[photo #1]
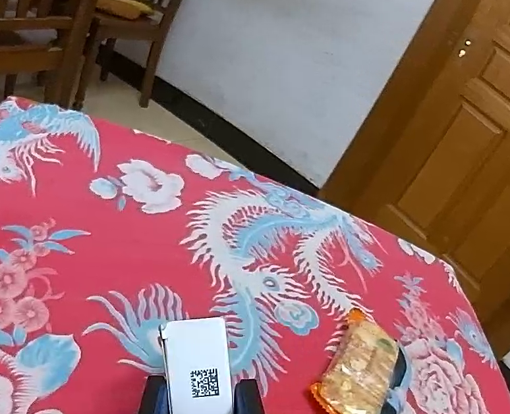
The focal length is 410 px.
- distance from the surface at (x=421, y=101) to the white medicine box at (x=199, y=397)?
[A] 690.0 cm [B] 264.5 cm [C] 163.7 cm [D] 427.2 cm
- C
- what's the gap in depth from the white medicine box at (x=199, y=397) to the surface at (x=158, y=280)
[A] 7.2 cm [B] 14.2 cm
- B
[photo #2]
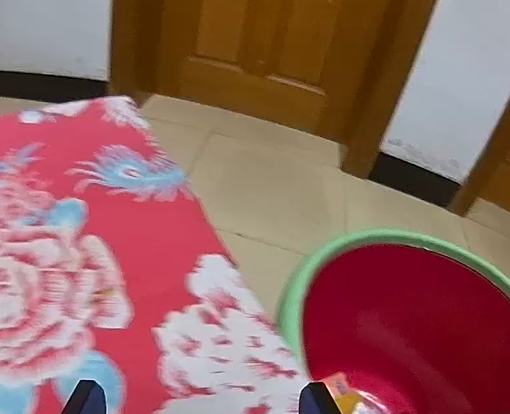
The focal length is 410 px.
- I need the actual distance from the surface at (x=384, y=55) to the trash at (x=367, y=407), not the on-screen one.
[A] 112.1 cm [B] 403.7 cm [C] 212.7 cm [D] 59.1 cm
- A
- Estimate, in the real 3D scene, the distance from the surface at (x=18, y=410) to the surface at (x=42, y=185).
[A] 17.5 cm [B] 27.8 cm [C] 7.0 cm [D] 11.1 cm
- A
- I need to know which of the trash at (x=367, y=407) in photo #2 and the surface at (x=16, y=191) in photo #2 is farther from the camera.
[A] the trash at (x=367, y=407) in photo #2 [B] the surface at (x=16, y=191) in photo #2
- A
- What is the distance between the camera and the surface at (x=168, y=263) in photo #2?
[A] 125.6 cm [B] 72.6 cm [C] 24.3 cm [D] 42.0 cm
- C
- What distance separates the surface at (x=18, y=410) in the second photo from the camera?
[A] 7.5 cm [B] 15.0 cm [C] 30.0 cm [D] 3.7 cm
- B
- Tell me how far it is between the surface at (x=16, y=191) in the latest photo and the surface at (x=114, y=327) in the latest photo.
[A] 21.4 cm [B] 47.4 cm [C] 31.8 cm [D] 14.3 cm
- D
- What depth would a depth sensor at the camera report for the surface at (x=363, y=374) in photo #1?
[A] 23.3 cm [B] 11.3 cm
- A
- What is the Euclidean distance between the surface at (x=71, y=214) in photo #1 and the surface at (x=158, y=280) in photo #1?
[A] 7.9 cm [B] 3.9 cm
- A
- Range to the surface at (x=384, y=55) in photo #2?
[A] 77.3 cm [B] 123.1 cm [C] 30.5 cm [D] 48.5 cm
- B
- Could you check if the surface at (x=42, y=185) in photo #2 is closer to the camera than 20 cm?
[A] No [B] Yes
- A
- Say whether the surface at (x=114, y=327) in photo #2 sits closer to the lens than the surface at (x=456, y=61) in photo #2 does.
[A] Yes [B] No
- A
